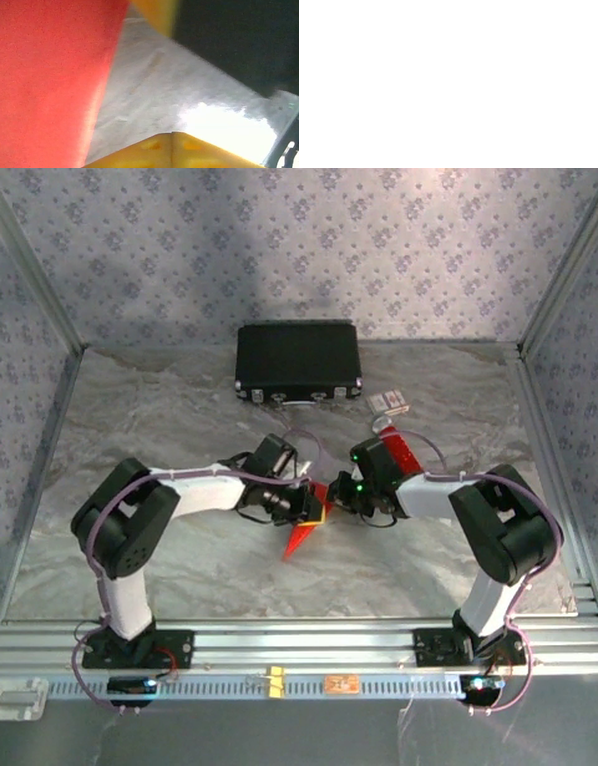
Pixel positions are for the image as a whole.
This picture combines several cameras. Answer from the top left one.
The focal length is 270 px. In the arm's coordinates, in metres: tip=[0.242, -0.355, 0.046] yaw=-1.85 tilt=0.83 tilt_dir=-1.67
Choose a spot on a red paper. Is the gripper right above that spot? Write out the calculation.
Red paper: pixel (35, 55)
Where the gripper would land: (116, 114)
Error right in the image ~ -0.029 m
Error up in the image ~ 0.034 m
Image right, in the arm's axes = (cos(yaw), sin(yaw)) = (cos(-1.85), sin(-1.85)) = (-0.276, -0.961)
Image up, in the arm's axes = (-sin(yaw), cos(yaw)) = (0.961, -0.276)
Move = error right * image right + error up * image up = -0.029 * (-0.276, -0.961) + 0.034 * (0.961, -0.276) = (0.041, 0.018) m
Goal = tip + move = (0.242, -0.355) + (0.041, 0.018) = (0.283, -0.337) m
Distance to move = sqrt(0.041**2 + 0.018**2) = 0.045 m
Lined up (within 0.02 m)? 0.045 >= 0.02, so no
